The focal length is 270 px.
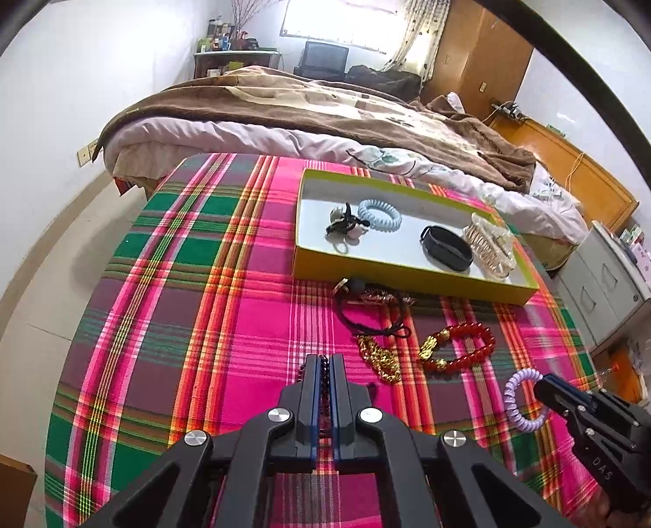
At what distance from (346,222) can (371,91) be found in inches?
73.54

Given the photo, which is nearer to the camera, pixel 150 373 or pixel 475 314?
pixel 150 373

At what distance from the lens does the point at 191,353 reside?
0.157 meters

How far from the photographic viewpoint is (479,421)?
155 mm

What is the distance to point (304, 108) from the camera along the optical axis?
0.850 metres

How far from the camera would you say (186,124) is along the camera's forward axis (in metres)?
0.555

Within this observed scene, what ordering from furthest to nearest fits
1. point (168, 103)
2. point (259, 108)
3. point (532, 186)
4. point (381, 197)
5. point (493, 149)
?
point (493, 149) > point (532, 186) > point (259, 108) > point (168, 103) > point (381, 197)

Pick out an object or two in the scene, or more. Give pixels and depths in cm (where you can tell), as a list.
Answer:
- yellow tray [404,281]: 22.5 cm
- blue spiral tie [380,215]
- grey drawer cabinet [610,292]
- black band [446,248]
- dark beaded bracelet [324,379]

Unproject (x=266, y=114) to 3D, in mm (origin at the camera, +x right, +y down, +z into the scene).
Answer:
(-173, -450, 704)

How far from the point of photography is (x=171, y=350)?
6.08 inches

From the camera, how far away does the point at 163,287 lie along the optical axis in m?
0.188

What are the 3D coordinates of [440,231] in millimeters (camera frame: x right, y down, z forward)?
(135, -40, 297)

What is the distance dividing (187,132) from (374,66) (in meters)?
2.420

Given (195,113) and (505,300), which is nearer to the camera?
(505,300)

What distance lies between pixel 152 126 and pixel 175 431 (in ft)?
2.320

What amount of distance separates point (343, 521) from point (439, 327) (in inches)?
6.80

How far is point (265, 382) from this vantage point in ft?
0.509

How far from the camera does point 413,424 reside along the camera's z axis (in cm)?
15.0
